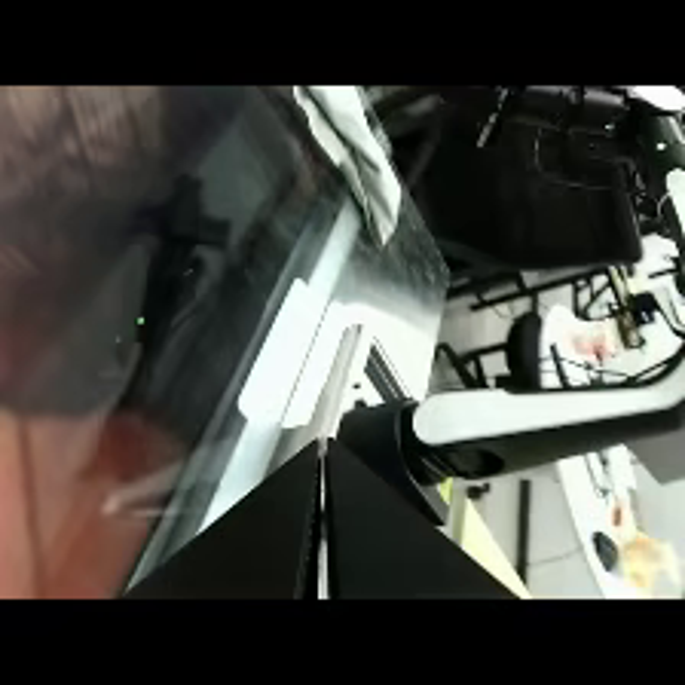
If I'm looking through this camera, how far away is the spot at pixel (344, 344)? Around 85.0 cm.
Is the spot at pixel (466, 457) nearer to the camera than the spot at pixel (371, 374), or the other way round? The closer one is the spot at pixel (466, 457).
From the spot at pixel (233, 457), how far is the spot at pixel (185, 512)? Around 7.9 cm, point to point.
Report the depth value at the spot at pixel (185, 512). The spot at pixel (185, 512) sits about 57.1 cm away.
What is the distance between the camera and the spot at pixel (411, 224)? That's 112.6 cm.
